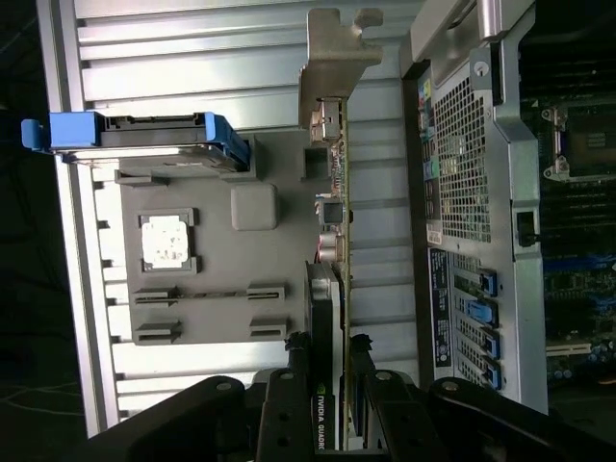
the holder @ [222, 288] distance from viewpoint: 0.381 m
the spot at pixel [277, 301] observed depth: 0.382 m
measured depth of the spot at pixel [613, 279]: 0.366 m
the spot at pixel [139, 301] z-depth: 0.356 m
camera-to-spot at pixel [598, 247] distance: 0.363 m
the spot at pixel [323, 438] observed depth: 0.142 m
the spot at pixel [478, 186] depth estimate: 0.251 m
